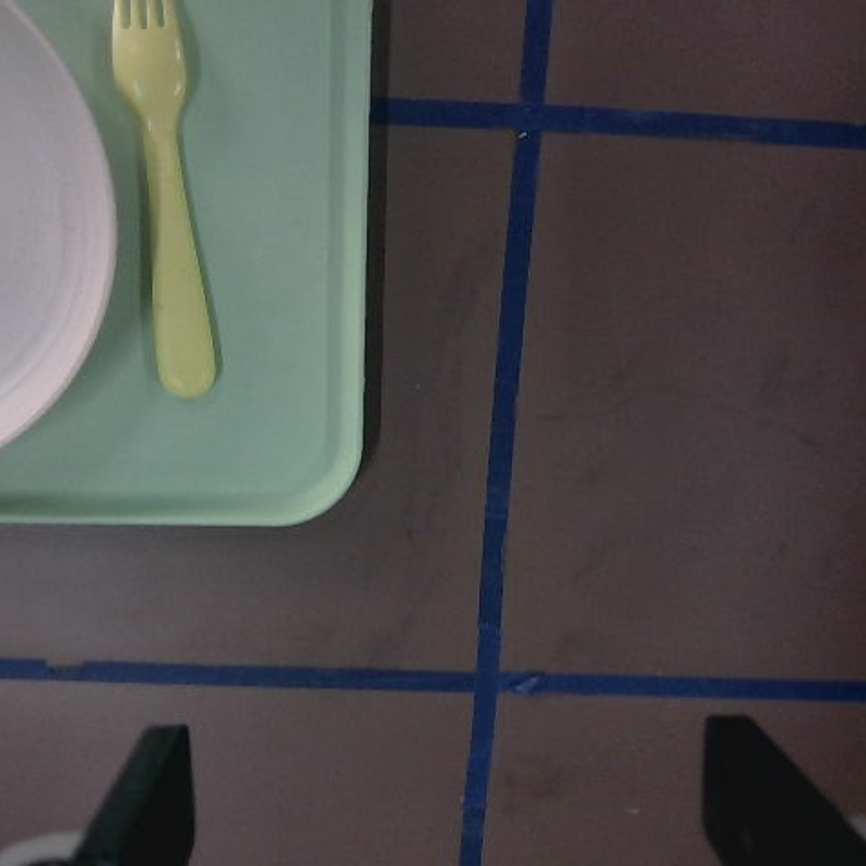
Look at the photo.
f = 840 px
Operator: Move the jaws to point at the plate at pixel 6,227: how far each way (cm)? Answer in JSON. Use signs: + is right and down.
Robot: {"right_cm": -15.5, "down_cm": -12.0}
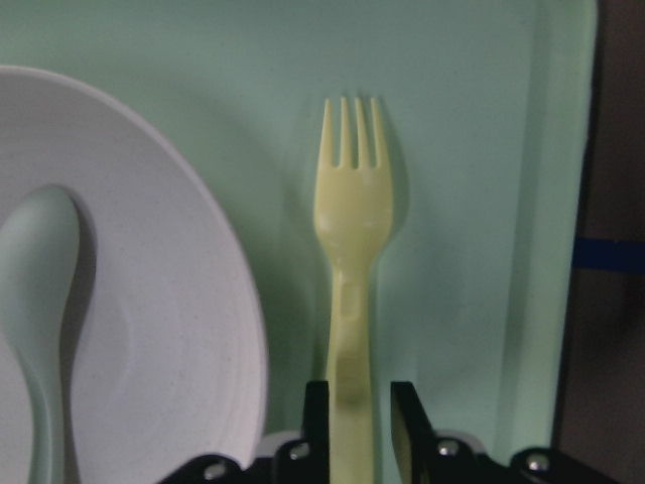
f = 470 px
Operator: Move the jaws to point at the plate at pixel 164,352: how far each way (cm)? Answer in JSON. Use signs: + is right and down.
Robot: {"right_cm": -7.2, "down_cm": -1.5}
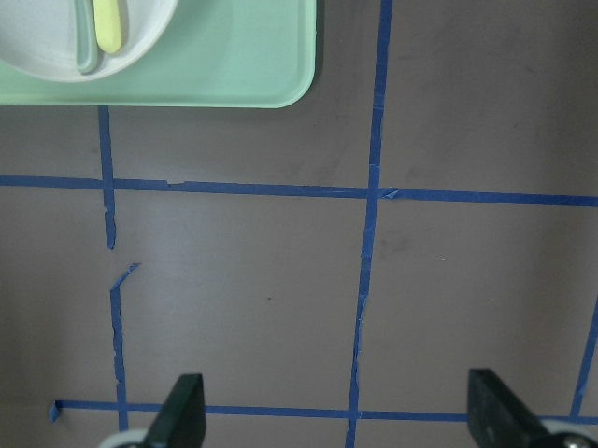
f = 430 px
Operator: Move the jaws to point at the plate at pixel 35,27: how far each way (cm)? Answer in JSON. Positive means right and down.
Robot: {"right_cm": -23.8, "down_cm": -20.3}
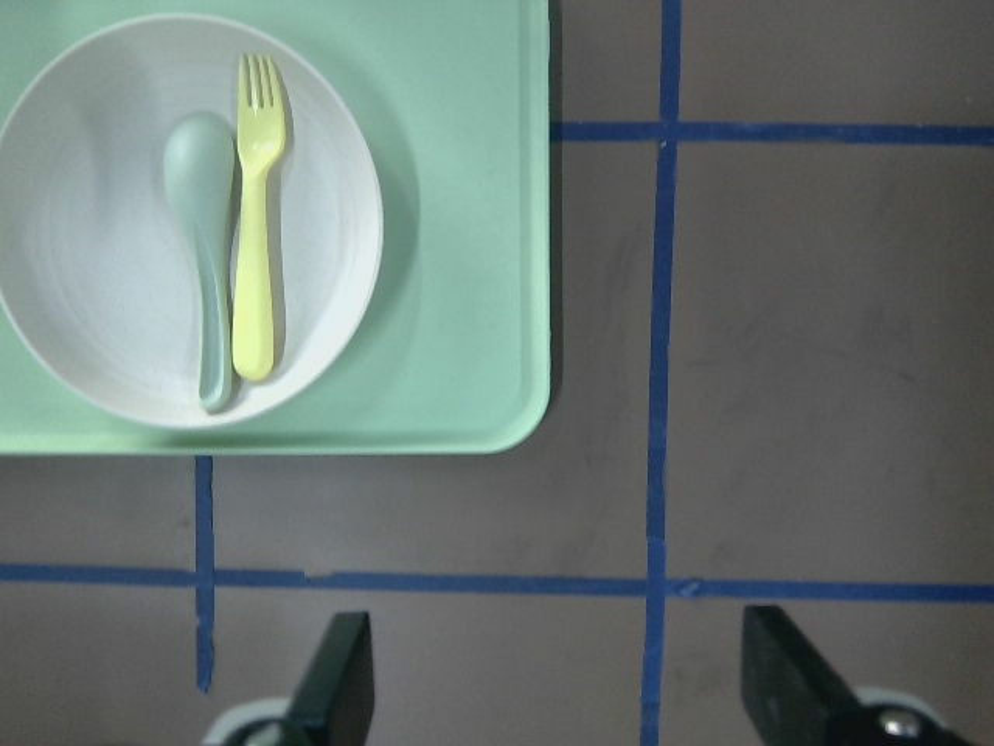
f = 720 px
Operator: Move the jaws to point at the spoon: how far each way (cm)? Answer in JSON. Use signs: + is right and down.
Robot: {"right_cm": -16.4, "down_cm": -14.2}
